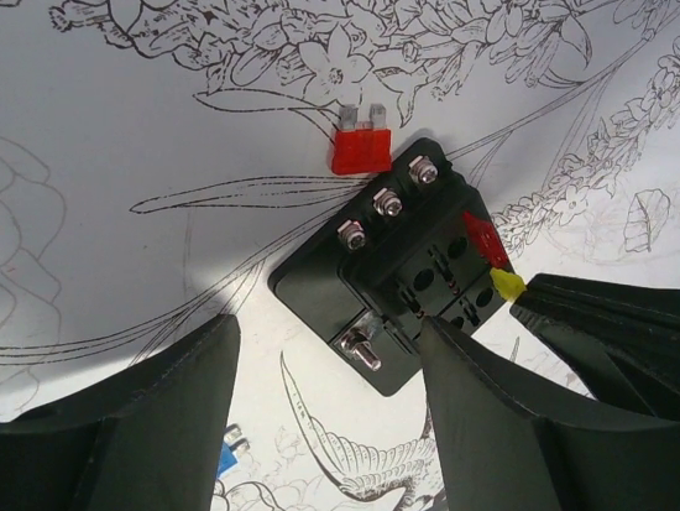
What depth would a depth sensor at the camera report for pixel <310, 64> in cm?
12.8 cm.
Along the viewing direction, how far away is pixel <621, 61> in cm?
18.5 cm.
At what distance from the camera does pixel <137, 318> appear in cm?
13.6 cm.
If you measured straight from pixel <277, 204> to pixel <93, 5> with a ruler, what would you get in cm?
6.5 cm.
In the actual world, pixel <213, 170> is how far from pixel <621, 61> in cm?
16.0 cm.
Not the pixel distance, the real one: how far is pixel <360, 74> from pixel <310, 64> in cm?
1.5 cm.
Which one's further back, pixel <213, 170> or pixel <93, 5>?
Pixel <213, 170>.
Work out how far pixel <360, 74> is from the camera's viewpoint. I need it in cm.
13.6 cm.
